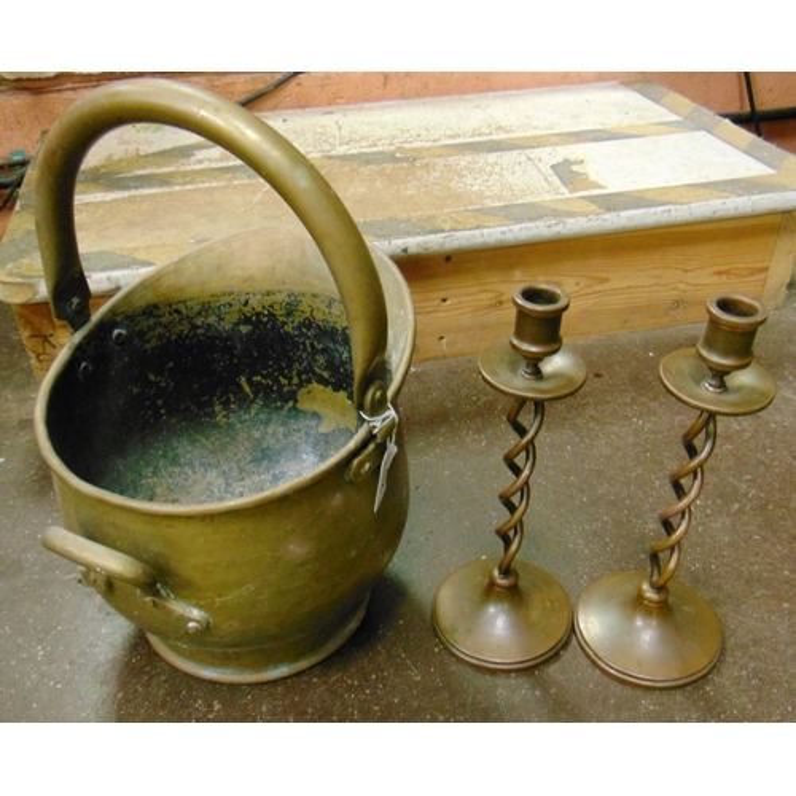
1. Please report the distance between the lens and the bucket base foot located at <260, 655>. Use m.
0.987
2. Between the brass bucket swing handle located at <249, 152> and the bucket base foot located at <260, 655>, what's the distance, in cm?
43.0
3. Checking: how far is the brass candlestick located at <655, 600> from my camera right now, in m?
1.000
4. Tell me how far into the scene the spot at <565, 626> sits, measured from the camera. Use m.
1.023
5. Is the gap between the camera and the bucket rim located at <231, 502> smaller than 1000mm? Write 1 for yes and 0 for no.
1
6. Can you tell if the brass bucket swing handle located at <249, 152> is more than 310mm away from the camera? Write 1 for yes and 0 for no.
1
